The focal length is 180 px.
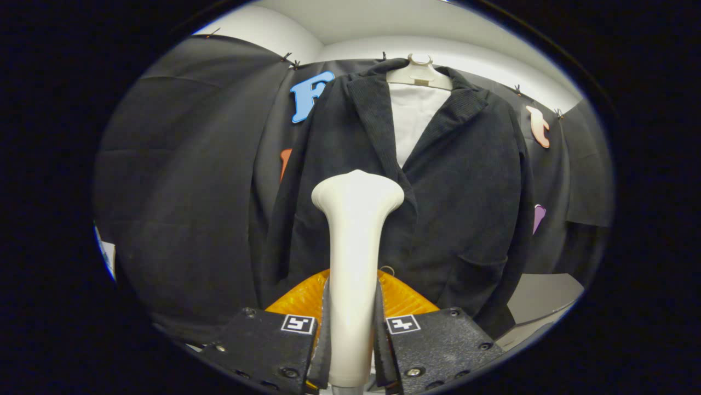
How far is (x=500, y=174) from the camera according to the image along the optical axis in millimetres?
190

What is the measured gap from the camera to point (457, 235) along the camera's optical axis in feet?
0.650

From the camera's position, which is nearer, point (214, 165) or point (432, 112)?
point (432, 112)

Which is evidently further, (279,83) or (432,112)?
(279,83)

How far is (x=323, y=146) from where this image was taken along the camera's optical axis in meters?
0.265

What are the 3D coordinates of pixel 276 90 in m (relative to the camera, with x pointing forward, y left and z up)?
(0.719, 0.441, 0.693)

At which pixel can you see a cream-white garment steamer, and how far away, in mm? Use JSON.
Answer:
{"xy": [355, 236], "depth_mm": 125}

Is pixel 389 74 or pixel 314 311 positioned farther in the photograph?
pixel 389 74

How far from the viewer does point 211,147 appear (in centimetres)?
52.4

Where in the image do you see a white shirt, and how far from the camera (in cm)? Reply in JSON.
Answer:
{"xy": [413, 118], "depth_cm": 24.1}

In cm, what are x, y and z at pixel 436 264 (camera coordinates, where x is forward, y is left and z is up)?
(20.1, -10.7, -9.8)

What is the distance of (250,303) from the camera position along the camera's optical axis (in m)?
0.743

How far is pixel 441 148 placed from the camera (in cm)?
21.5

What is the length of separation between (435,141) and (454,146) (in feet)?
0.098

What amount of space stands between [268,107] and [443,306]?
108.0 centimetres

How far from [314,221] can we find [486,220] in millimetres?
243

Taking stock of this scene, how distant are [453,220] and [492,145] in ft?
0.491

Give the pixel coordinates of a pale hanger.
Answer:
(420, 74)

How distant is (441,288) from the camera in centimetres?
19.6

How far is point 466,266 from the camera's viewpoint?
0.624 feet

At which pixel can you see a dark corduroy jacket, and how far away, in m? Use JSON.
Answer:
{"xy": [465, 186], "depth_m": 0.202}
